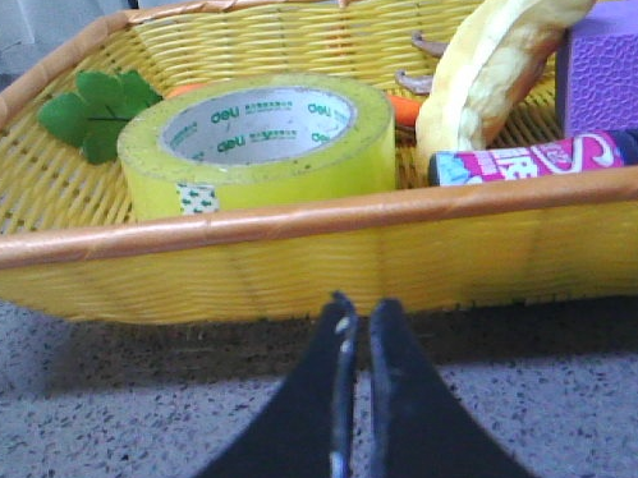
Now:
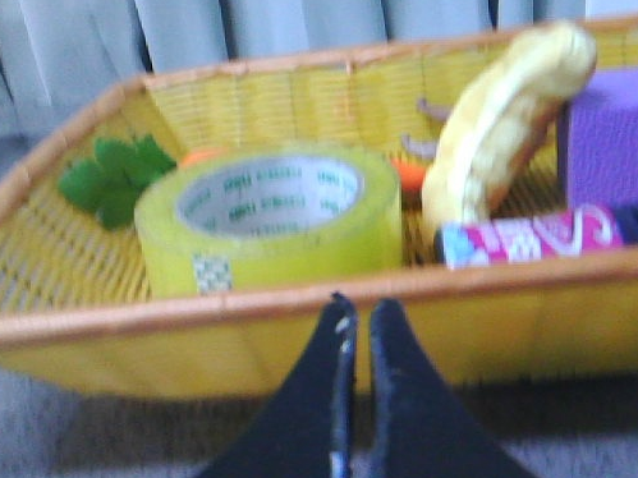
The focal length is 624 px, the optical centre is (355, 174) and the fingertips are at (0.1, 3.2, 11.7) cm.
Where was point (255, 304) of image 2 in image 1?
[241, 225]
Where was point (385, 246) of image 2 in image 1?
[377, 174]
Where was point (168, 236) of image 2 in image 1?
[152, 165]
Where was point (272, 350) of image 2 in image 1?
[261, 273]
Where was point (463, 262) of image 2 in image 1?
[458, 184]
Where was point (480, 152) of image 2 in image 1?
[477, 82]
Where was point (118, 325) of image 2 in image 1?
[97, 245]
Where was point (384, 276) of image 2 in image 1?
[375, 200]
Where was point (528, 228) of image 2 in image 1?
[526, 155]
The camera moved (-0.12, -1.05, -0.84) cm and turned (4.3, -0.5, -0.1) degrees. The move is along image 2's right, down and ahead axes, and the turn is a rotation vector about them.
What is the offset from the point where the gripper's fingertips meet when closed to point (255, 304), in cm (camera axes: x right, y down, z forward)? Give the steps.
Match in image 1: (241, 225)
Lens distortion: small
Corrected for the turn = (241, 225) rotated by (-4.3, 0.5, 0.1) degrees = (245, 272)
Shift in y = 272 - 304 = -32 px
Pixels from centre = 272 - 174 = 98 px
Depth = (focal length * move down - pixels from centre * move ahead) / shift = (624 * (-1.05) - 98 * (-0.84)) / (-32) = (-655.2 - (-82.32)) / (-32) = -572.88 / (-32) = 17.9 cm
Right of the camera = (x - centre x) * depth / focal length = (255 - 355) * 17.9 / 624 = -2.9 cm
Down from the camera = (y - centre y) * depth / focal length = (304 - 174) * 17.9 / 624 = 3.7 cm
Offset = (right, down, depth) - fingertips = (-2.9, 3.7, 17.9) - (0.1, 3.2, 11.7) = (-3.0, 0.5, 6.2) cm
Between the fingers? no
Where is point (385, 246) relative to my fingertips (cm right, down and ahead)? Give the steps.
Match in image 1: (377, 174)
Lens distortion: small
Corrected for the turn = (377, 174) rotated by (-4.3, 0.5, 0.1) degrees = (382, 221)
Shift in y = 221 - 246 = -25 px
Pixels from centre = 221 - 174 = 47 px
Depth = (focal length * move down - pixels from centre * move ahead) / shift = (624 * (-1.05) - 47 * (-0.84)) / (-25) = (-655.2 - (-39.48)) / (-25) = -615.72 / (-25) = 24.6 cm
Right of the camera = (x - centre x) * depth / focal length = (385 - 355) * 24.6 / 624 = 1.2 cm
Down from the camera = (y - centre y) * depth / focal length = (246 - 174) * 24.6 / 624 = 2.8 cm
Offset = (right, down, depth) - fingertips = (1.2, 2.8, 24.6) - (0.1, 3.2, 11.7) = (1.1, -0.4, 12.9) cm
Between the fingers? no
